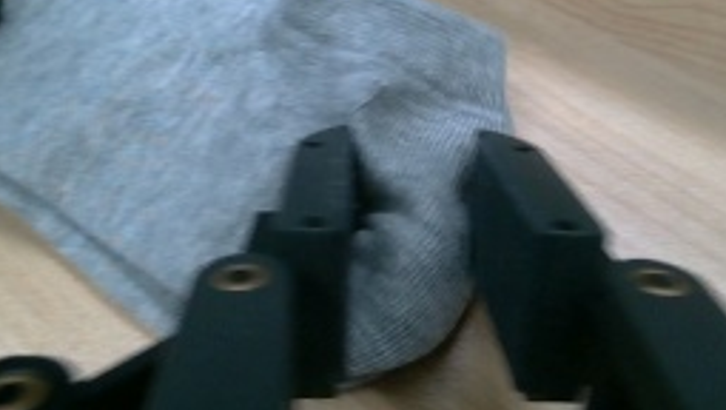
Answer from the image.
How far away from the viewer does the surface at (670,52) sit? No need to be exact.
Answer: 13 cm
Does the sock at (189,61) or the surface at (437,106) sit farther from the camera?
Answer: the sock at (189,61)
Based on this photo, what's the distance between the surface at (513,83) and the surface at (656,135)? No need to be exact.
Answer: 3 cm
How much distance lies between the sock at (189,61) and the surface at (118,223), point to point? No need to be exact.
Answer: 4 cm
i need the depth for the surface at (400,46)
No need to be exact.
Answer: 10 cm
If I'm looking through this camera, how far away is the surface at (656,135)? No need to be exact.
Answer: 12 cm
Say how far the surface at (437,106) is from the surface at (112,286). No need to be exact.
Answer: 6 cm
